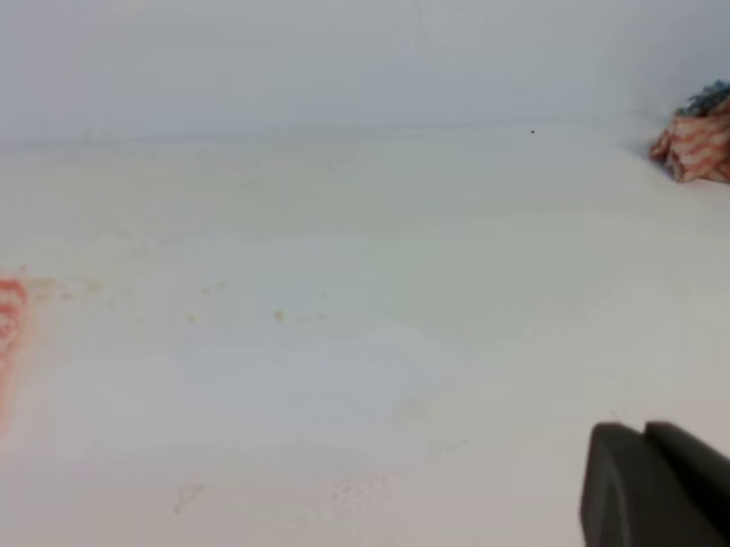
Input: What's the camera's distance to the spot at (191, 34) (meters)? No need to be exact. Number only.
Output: 0.54
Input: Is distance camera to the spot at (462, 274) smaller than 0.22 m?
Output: No
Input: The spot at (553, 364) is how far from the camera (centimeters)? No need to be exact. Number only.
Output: 38
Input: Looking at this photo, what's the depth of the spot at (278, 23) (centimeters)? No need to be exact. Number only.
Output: 54
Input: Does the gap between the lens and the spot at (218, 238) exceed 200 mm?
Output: Yes
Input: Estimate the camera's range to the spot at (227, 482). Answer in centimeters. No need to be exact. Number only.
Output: 31
